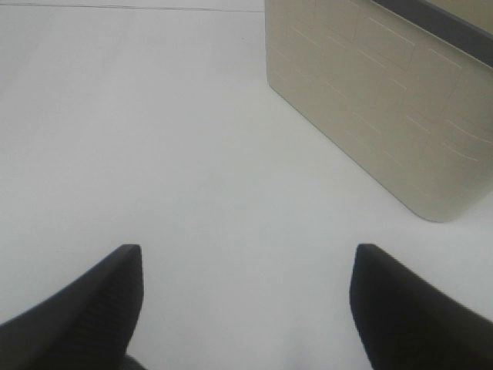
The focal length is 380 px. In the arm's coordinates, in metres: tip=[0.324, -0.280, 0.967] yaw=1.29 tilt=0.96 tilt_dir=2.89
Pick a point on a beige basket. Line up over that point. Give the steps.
Beige basket: at (385, 99)
Going straight down, the gripper lands: below the picture
Error right in the picture ≈ 0.129 m
Error up in the picture ≈ 0.217 m
Picture right, in the arm's axes = (cos(yaw), sin(yaw)) = (cos(1.29), sin(1.29)) = (0.277, 0.961)
Picture up, in the arm's axes = (-sin(yaw), cos(yaw)) = (-0.961, 0.277)
Move = error right × picture right + error up × picture up = 0.129 × (0.277, 0.961) + 0.217 × (-0.961, 0.277) = (-0.173, 0.184) m
Goal = tip + move = (0.324, -0.280) + (-0.173, 0.184) = (0.151, -0.096) m
Distance to move = √((-0.173)² + 0.184²) = 0.253 m
Lined up before moving (within 0.02 m)? 0.253 ≥ 0.02, so no
